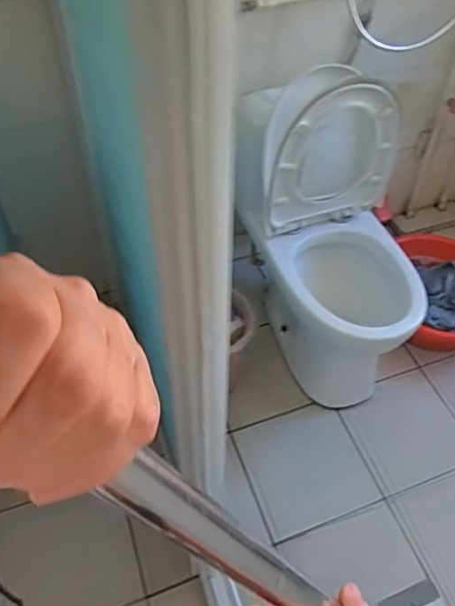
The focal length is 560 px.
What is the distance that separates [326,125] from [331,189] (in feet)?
0.69

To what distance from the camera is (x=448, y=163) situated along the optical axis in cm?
192.3

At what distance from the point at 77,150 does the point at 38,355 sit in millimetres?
1487

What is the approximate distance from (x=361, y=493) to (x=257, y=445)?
30.4 cm

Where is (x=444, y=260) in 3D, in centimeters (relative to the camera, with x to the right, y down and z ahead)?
(72.2, -14.5, 180.6)

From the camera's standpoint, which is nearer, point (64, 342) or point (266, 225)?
point (64, 342)

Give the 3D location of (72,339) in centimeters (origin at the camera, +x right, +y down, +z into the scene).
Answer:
(-4.3, 1.0, 15.8)

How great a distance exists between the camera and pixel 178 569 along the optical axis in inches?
51.77

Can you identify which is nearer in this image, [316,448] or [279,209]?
[279,209]

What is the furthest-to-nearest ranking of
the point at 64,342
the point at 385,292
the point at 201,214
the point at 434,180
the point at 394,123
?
the point at 434,180 > the point at 385,292 > the point at 394,123 > the point at 201,214 > the point at 64,342

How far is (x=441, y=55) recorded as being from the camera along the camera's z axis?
1529 mm

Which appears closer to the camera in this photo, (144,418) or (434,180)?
(144,418)

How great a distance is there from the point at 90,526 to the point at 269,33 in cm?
118.8

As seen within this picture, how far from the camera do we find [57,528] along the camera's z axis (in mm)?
1012

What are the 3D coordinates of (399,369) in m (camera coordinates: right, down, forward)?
(0.536, 0.203, 1.728)

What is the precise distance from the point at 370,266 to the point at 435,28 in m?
0.68

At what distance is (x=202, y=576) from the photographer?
130.5 cm

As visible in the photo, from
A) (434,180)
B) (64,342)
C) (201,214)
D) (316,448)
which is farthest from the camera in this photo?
(434,180)

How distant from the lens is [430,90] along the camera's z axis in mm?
1645

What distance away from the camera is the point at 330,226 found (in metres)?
1.51

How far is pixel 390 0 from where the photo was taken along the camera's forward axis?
1.37m

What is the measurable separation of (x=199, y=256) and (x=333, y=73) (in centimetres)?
83.3

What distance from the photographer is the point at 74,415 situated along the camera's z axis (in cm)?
16.2
